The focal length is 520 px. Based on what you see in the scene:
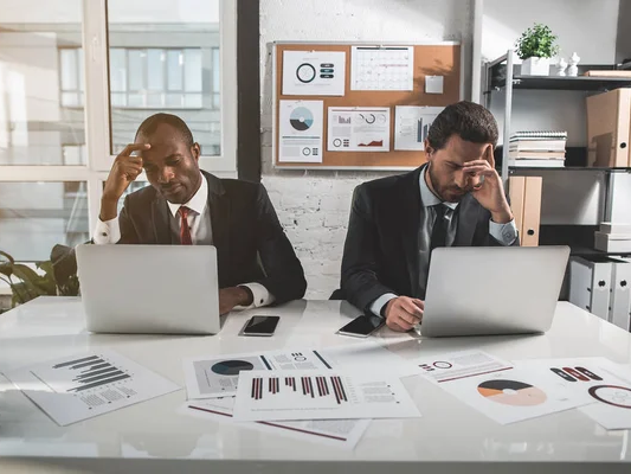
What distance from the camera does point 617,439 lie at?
0.76 m

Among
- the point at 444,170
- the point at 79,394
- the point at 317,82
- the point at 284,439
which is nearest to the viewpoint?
the point at 284,439

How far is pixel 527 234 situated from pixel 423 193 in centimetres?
111

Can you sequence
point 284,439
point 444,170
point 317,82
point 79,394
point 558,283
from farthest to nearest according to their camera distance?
point 317,82
point 444,170
point 558,283
point 79,394
point 284,439

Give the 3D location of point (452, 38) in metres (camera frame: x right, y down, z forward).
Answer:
(0.73, -1.06, 2.81)

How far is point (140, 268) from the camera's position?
1.18m

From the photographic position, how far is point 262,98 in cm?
282

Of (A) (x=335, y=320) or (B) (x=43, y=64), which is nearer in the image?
(A) (x=335, y=320)

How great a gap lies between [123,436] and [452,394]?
55cm

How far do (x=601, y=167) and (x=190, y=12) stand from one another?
7.98ft

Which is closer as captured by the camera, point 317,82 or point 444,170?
point 444,170

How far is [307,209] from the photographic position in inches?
113

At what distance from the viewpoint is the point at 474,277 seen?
3.85 feet

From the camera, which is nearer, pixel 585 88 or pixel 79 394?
pixel 79 394

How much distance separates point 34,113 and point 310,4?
5.82ft

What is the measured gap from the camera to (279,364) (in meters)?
1.06

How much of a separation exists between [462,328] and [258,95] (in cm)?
195

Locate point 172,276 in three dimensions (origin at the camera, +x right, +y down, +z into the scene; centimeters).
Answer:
(-33, 9, 118)

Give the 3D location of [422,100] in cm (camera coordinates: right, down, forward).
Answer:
(57, -73, 281)

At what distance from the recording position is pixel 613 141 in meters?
2.68

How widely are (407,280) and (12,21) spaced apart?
281 cm

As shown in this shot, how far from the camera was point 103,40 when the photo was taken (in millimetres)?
2791

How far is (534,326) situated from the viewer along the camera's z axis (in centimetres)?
128
